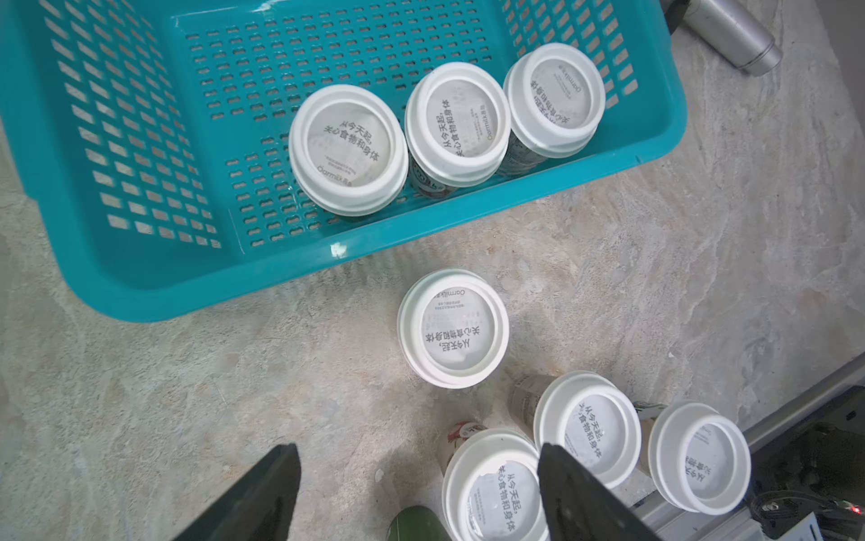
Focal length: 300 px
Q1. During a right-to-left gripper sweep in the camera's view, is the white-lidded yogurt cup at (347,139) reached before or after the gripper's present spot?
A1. after

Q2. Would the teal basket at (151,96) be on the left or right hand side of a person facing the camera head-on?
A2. right

